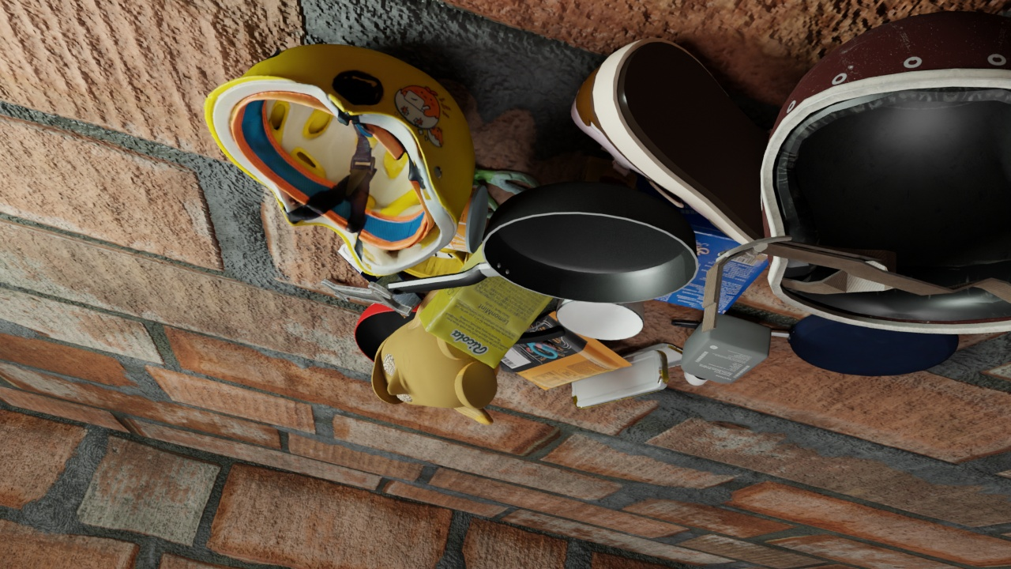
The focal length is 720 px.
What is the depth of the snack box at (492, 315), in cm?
88.6
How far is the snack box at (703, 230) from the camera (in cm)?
78.5
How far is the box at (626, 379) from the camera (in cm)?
115.7
